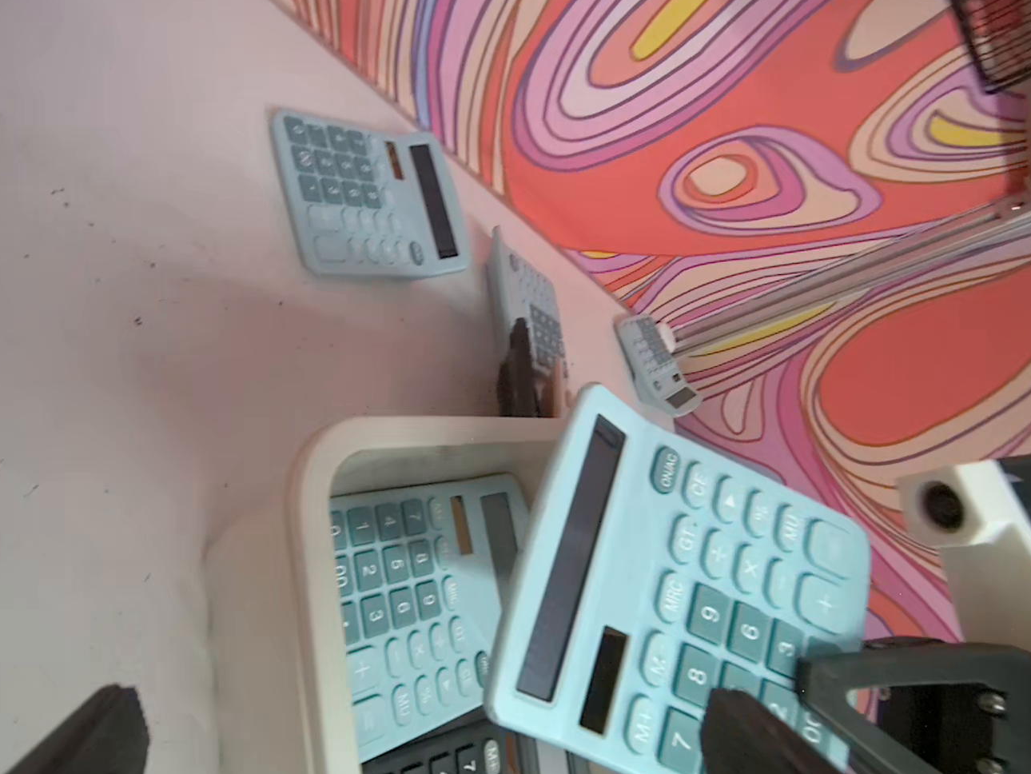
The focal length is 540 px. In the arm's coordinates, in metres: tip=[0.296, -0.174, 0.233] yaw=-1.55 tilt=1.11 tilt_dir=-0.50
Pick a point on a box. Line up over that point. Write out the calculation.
Box: pixel (316, 651)
Going straight down, the gripper lands at: (98, 695)
Gap right in the image ~ 0.020 m
Gap up in the image ~ 0.014 m
Image right, in the arm's axes = (cos(yaw), sin(yaw)) = (cos(-1.55), sin(-1.55)) = (0.021, -1.000)
Image up, in the arm's axes = (-sin(yaw), cos(yaw)) = (1.000, 0.021)
Move = gap right * image right + gap up * image up = 0.020 * (0.021, -1.000) + 0.014 * (1.000, 0.021) = (0.014, -0.020) m
Goal = tip + move = (0.296, -0.174) + (0.014, -0.020) = (0.310, -0.194) m
Length of the move = sqrt(0.014**2 + (-0.020)**2) = 0.024 m
Lined up before the move (within 0.02 m)? 0.024 >= 0.02, so no
